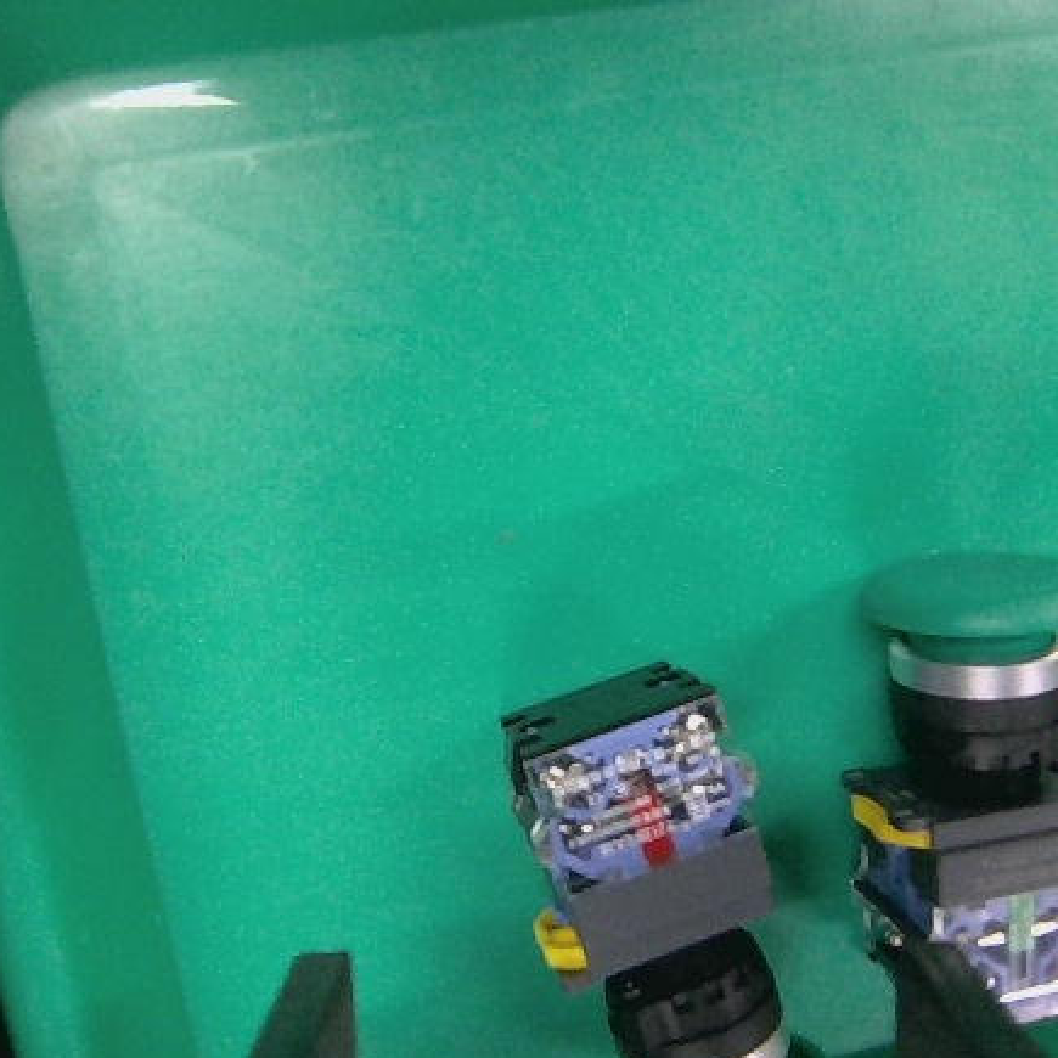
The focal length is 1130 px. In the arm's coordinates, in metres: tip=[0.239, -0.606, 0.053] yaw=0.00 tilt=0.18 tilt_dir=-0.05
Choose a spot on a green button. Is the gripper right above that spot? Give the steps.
Green button: pixel (640, 842)
Where the gripper would land: (591, 936)
Offset right in the picture: about 0.009 m
Offset up in the picture: about 0.014 m
Picture right, in the arm's axes = (cos(yaw), sin(yaw)) = (cos(0.00), sin(0.00)) = (1.000, 0.000)
Picture up, in the arm's axes = (-sin(yaw), cos(yaw)) = (0.000, 1.000)
Move = offset right * picture right + offset up * picture up = 0.009 * (1.000, 0.000) + 0.014 * (0.000, 1.000) = (0.009, 0.014) m
New position = tip + move = (0.239, -0.606) + (0.009, 0.014) = (0.248, -0.592) m
Distance to move = sqrt(0.009^2 + 0.014^2) = 0.017 m
Lined up (within 0.02 m)? 0.017 < 0.02, so yes
